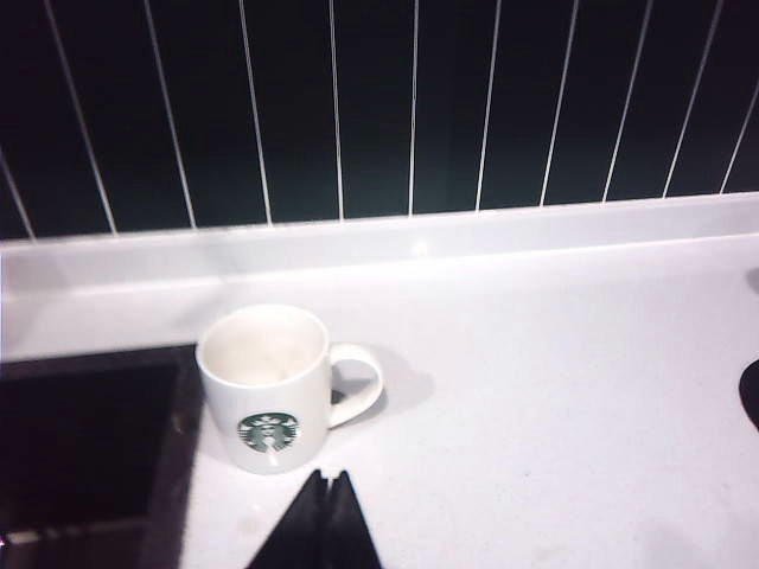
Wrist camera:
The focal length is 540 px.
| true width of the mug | 96 mm. |
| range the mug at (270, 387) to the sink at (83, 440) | 209 mm. |
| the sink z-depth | 434 mm. |
